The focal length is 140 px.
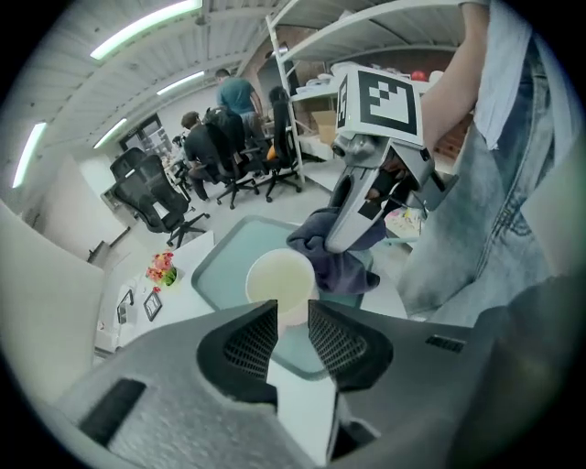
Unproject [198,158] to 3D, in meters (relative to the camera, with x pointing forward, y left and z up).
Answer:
(1.337, 1.118, 0.882)

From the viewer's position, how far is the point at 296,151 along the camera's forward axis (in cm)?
152.2

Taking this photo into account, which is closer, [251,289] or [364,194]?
[364,194]

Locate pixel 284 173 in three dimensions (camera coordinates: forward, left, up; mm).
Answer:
(1938, 125, 878)

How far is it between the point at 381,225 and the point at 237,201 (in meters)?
1.884

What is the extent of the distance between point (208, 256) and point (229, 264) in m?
0.064

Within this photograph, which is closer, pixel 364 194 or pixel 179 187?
pixel 364 194

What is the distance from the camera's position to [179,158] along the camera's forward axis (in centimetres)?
208.6

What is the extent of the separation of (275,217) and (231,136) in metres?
0.956

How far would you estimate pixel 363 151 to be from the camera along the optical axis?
0.359ft

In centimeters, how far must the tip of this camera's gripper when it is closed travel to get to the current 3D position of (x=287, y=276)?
5.3

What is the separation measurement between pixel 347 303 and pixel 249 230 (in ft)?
0.933

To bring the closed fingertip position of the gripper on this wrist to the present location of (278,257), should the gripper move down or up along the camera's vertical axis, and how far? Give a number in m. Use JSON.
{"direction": "up", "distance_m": 0.023}

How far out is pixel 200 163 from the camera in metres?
1.392

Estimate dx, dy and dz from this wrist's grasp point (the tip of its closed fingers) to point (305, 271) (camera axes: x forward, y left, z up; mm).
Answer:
(40, -6, 11)

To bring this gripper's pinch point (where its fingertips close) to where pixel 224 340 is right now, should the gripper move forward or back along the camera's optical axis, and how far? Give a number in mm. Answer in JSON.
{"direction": "back", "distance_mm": 58}

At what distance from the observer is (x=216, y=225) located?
151.1cm

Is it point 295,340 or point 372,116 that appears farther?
point 295,340

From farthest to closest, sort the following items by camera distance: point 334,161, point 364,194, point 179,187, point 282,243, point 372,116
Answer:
point 334,161 → point 179,187 → point 282,243 → point 364,194 → point 372,116

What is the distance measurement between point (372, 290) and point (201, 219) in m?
2.020

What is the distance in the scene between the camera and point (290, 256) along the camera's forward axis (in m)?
0.162

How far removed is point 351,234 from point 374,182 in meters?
0.055

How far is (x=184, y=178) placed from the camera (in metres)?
2.324

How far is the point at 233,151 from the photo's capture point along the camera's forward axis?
50.79 inches

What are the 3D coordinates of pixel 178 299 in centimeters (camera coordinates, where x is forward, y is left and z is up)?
(24.8, 26.4, -15.2)

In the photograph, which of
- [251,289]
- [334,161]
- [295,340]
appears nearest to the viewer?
[251,289]

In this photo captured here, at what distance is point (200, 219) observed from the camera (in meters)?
1.679
